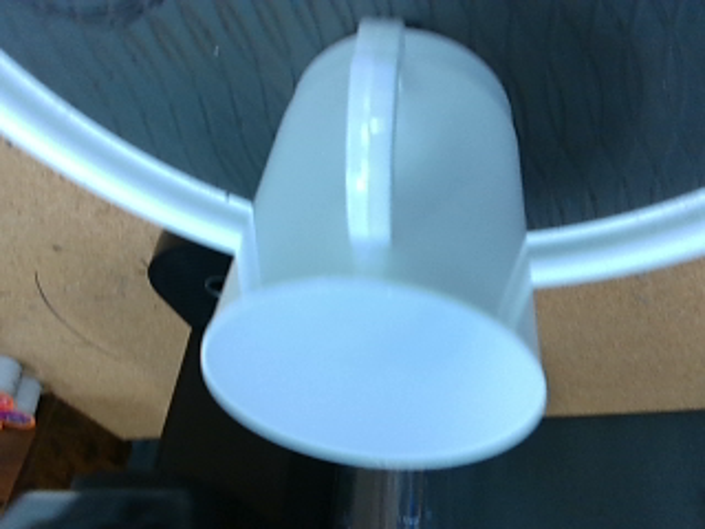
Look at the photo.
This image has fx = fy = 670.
**What depth would a depth sensor at the camera report for the spot at pixel (364, 380)?**
163 mm.

**From this vantage point, how far off is the spot at pixel (93, 210)?**
530 mm.

**checking depth order, the spot at pixel (624, 162) or the spot at pixel (470, 510) nearer the camera?**
The spot at pixel (624, 162).

**closest to cam between the spot at pixel (342, 274) and the spot at pixel (589, 276)?**
The spot at pixel (342, 274).

**I'm wondering how far the spot at pixel (364, 380) is from the spot at pixel (342, 274).**
51 mm.

**So how far away from us is the spot at pixel (355, 78) in this picture?**
110 mm.

